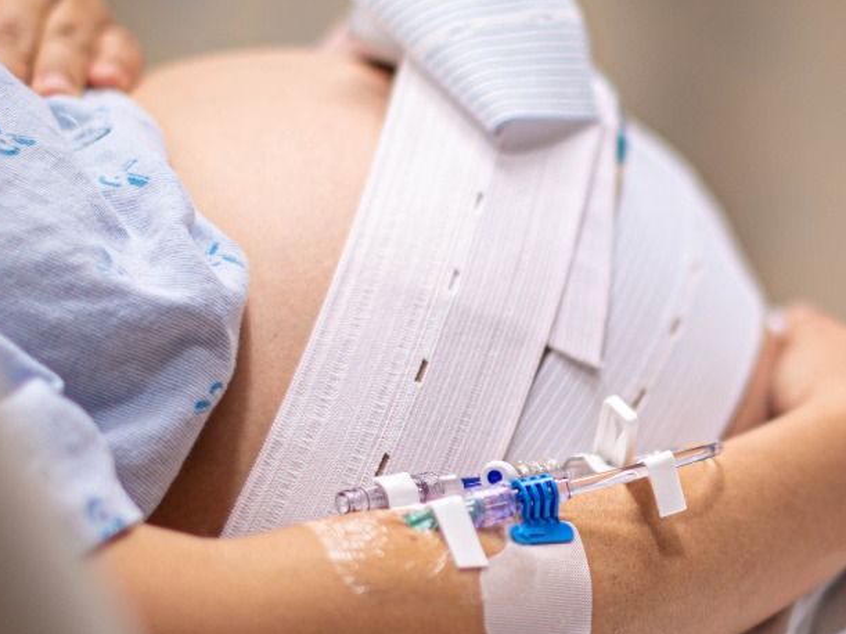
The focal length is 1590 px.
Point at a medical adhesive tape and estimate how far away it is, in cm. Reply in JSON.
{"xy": [539, 598], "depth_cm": 51.6}
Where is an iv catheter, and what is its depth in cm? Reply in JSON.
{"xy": [504, 494], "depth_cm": 52.6}
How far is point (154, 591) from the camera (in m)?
0.46
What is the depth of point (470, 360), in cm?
59.0
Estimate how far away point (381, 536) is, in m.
0.50
